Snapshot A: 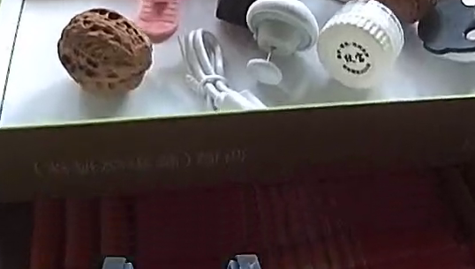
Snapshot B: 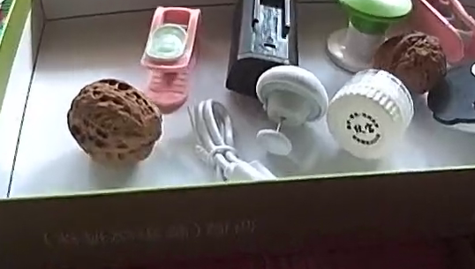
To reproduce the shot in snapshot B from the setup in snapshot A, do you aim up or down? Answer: up
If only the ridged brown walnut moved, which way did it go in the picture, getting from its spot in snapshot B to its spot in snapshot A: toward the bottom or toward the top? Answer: toward the top
